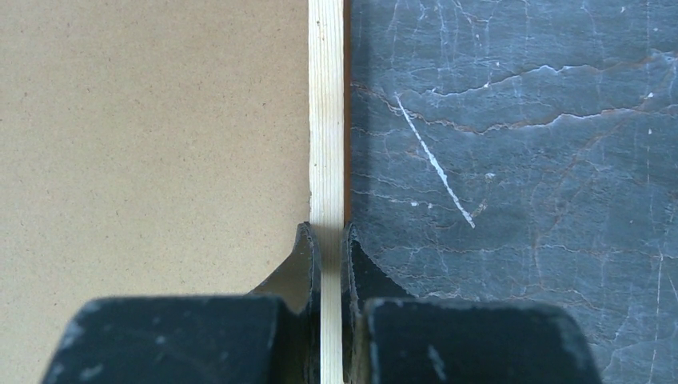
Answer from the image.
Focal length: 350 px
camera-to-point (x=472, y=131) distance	15.1 centimeters
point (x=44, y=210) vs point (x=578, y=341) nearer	Point (x=578, y=341)
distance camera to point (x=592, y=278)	14.6 centimeters
